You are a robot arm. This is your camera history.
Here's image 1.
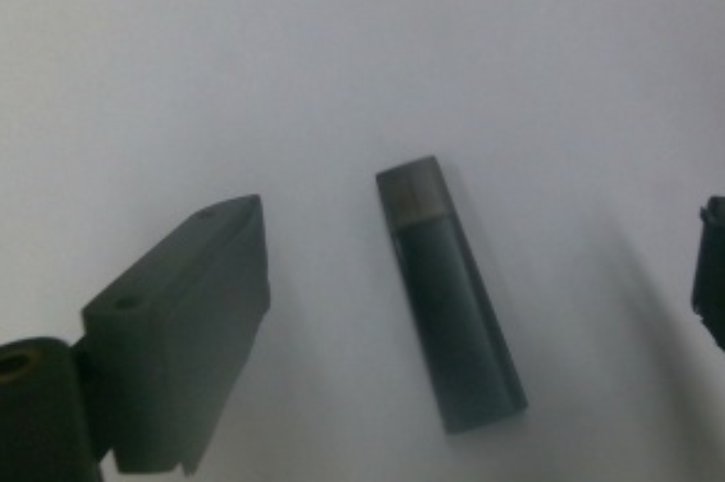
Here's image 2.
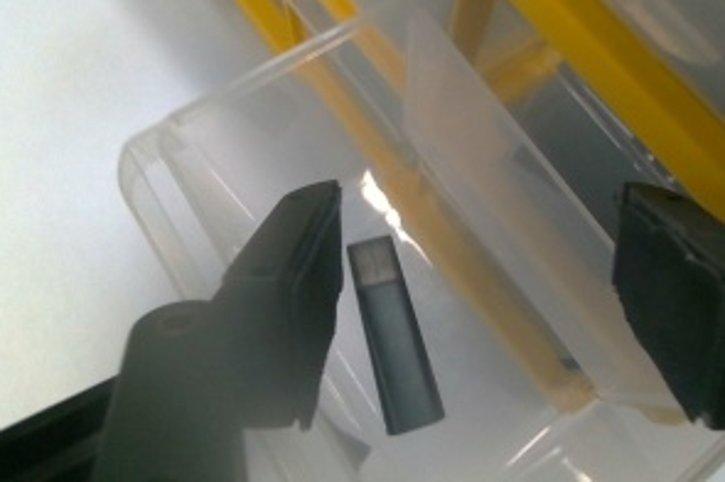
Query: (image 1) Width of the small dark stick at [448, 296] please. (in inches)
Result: That'd be about 0.7 in.
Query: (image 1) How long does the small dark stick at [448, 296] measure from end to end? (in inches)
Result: It comes to about 2.5 in.
